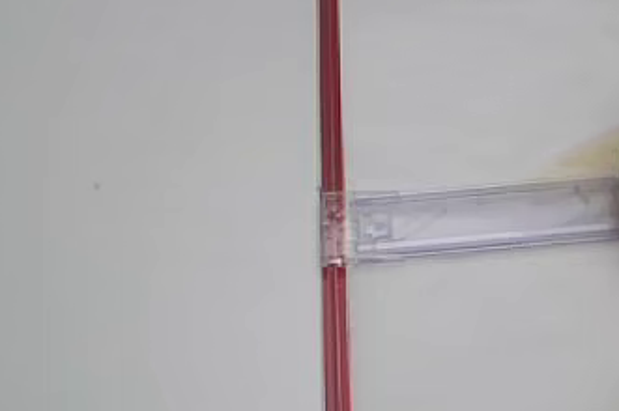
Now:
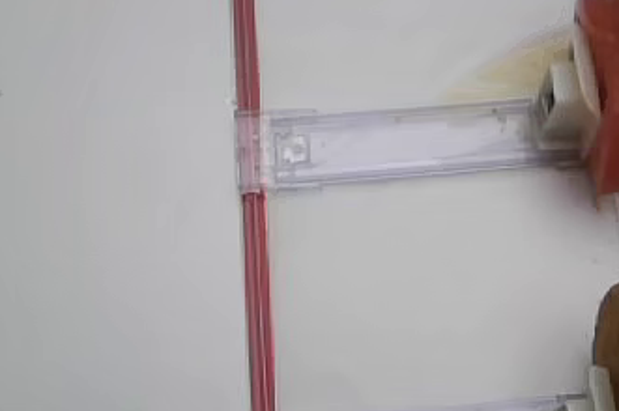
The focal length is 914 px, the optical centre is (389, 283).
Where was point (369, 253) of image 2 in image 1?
[452, 320]
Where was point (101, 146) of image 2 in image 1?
[189, 227]
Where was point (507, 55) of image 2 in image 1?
[588, 142]
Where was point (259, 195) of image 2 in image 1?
[339, 267]
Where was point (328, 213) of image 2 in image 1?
[410, 284]
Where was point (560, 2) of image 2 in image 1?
out of view
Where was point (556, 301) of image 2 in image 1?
out of view
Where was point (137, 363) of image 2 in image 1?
out of view
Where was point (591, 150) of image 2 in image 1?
out of view
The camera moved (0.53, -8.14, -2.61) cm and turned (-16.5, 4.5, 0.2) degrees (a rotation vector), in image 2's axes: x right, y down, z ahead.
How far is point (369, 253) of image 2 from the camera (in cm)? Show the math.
In image 1: (452, 320)
Lens distortion: small
Without the rotation = (452, 320) rotated by (16.5, -4.5, -0.2) degrees = (380, 52)
Disparity in y = 52 - 253 = -201 px
Pixels from centre = 52 - 283 = -231 px
Depth = (focal length * move down - pixels from centre * move ahead) / disparity = (914 * (-8.14) - (-231) * (-2.61)) / (-201) = (-7439.96 - 602.91) / (-201) = -8042.87 / (-201) = 40.0 cm
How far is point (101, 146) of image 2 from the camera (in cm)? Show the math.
In image 1: (189, 227)
Lens distortion: small
Without the rotation = (189, 227) rotated by (16.5, -4.5, -0.2) degrees = (96, -53)
Disparity in y = -53 - 146 = -199 px
Pixels from centre = -53 - 283 = -336 px
Depth = (focal length * move down - pixels from centre * move ahead) / disparity = (914 * (-8.14) - (-336) * (-2.61)) / (-199) = (-7439.96 - 876.96) / (-199) = -8316.92 / (-199) = 41.8 cm
